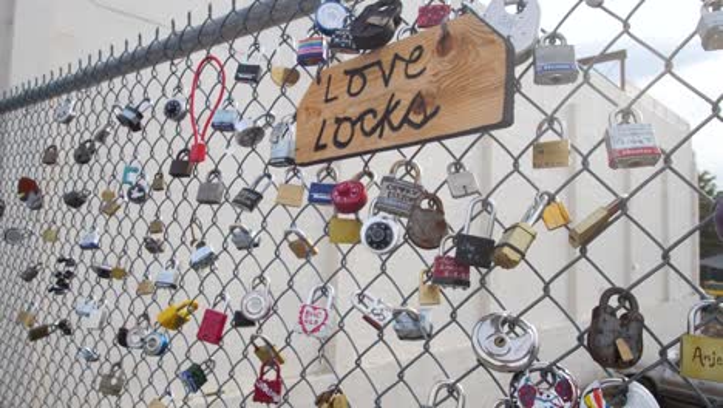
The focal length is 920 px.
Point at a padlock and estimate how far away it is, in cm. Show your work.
Pixel: (615, 331)
Endpoints: (615, 368), (617, 288)
Size in pixels = √((617 - 615)² + (368 - 288)²) = 80 px
Physical size ≈ 7.8 cm
Depth = focal length · physical size / size in pixels = 920 · 7.8 / 80 = 89.7 cm
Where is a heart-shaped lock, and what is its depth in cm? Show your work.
Pixel: (315, 312)
Endpoints: (311, 334), (323, 285)
Size in pixels = √((323 - 311)² + (334 - 285)²) = 50 px
Physical size ≈ 6.4 cm
Depth = focal length · physical size / size in pixels = 920 · 6.4 / 50 = 117.8 cm
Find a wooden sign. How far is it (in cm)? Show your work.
Pixel: (410, 93)
Endpoints: (297, 130), (513, 59)
Size in pixels = √((513 - 297)² + (130 - 59)²) = 227 px
Physical size ≈ 24.9 cm
Depth = focal length · physical size / size in pixels = 920 · 24.9 / 227 = 100.9 cm
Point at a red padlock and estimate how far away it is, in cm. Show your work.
Pixel: (450, 269)
Endpoints: (439, 246), (458, 286)
Size in pixels = √((458 - 439)² + (286 - 246)²) = 44 px
Physical size ≈ 4.8 cm
Depth = focal length · physical size / size in pixels = 920 · 4.8 / 44 = 100.4 cm
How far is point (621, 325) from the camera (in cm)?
89.4
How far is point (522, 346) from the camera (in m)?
0.93
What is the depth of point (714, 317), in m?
0.87
